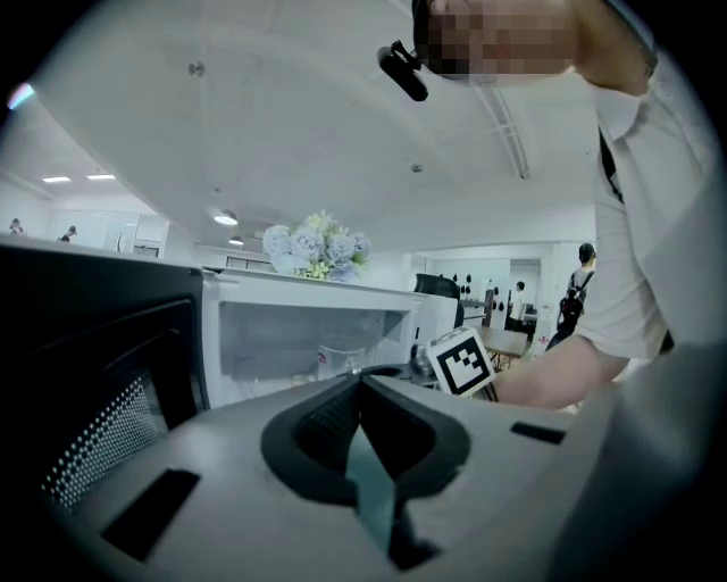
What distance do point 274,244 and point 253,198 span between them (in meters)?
5.41

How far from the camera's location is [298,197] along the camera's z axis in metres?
4.29

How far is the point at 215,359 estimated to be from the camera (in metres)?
0.13

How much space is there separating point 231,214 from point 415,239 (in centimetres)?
433.4

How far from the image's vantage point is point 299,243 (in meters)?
0.20

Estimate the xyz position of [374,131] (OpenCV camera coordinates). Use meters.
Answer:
(0.184, -2.627, 2.216)

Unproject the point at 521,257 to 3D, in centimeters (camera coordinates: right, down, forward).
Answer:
(439.5, -91.6, 369.5)

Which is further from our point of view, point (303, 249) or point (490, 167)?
point (490, 167)

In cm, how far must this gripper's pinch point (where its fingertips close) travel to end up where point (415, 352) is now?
13.6

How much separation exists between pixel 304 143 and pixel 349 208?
252.7 centimetres

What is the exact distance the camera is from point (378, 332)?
1.139 feet

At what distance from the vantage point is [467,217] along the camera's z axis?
3.19 meters

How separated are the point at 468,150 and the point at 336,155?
244.3 cm

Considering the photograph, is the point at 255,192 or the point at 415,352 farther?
the point at 255,192

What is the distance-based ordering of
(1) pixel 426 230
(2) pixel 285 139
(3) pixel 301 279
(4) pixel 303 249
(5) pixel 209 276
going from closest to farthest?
(5) pixel 209 276 → (3) pixel 301 279 → (4) pixel 303 249 → (2) pixel 285 139 → (1) pixel 426 230

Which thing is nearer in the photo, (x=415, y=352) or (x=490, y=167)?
(x=415, y=352)

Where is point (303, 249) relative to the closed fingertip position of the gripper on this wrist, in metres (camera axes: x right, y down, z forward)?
(-0.081, -0.104, 0.092)

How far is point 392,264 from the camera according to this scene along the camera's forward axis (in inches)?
218.17

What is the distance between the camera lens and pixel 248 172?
299.9cm

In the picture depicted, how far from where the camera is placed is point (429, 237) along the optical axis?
12.897 ft

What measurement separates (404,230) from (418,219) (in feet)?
1.58

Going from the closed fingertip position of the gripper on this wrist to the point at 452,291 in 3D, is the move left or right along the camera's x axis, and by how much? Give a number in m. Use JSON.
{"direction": "right", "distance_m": 0.555}

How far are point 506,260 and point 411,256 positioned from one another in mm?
2800

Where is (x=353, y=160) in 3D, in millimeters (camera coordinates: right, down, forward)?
(-187, -2628, 2980)

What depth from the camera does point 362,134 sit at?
2.31 meters

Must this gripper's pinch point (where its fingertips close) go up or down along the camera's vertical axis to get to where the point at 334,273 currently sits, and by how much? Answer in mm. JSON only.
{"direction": "up", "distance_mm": 77}

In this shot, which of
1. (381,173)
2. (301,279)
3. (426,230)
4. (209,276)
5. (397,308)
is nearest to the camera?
(209,276)
